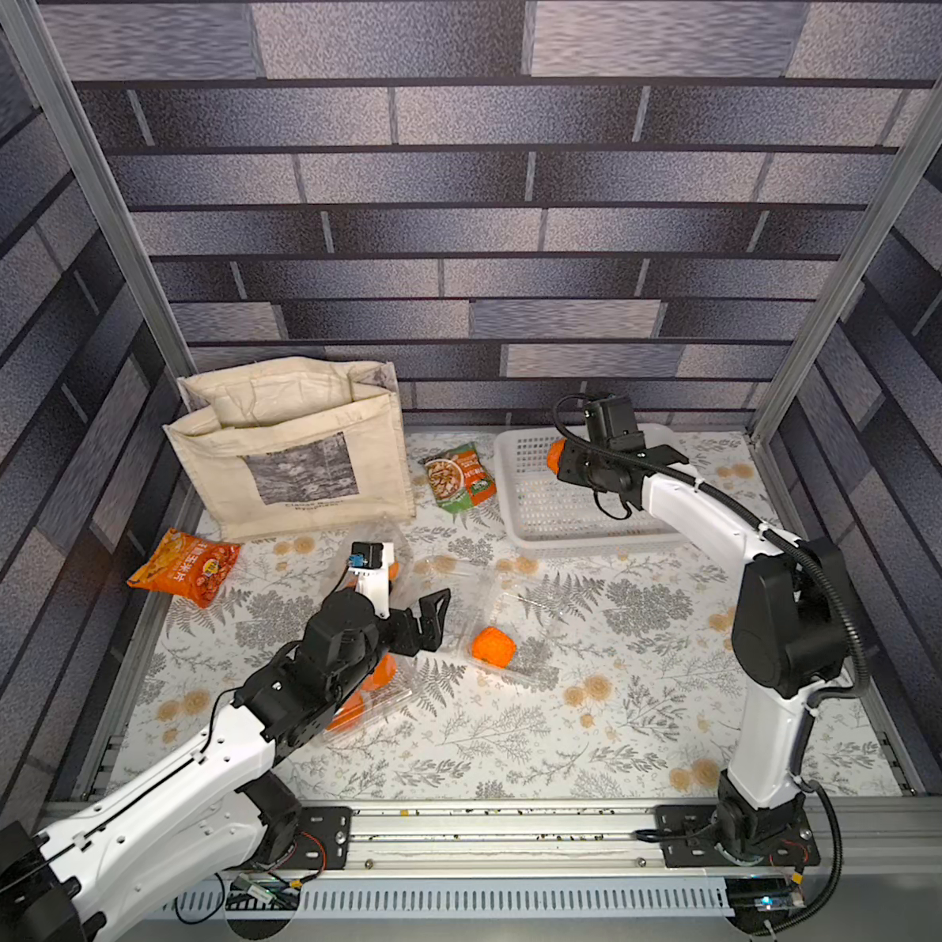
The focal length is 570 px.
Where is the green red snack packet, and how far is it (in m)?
(459, 481), 1.134 m
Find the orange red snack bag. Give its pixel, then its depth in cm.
(198, 569), 97.3 cm
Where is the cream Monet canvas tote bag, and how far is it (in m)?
(285, 444), 0.876 m
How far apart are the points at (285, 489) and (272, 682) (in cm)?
45.3
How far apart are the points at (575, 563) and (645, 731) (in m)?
0.295
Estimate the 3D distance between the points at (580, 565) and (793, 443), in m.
0.552
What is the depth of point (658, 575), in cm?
101.5
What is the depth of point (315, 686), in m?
0.607
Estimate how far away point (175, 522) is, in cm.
114.4
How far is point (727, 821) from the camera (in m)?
0.675
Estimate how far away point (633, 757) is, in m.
0.825
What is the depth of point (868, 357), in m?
0.954
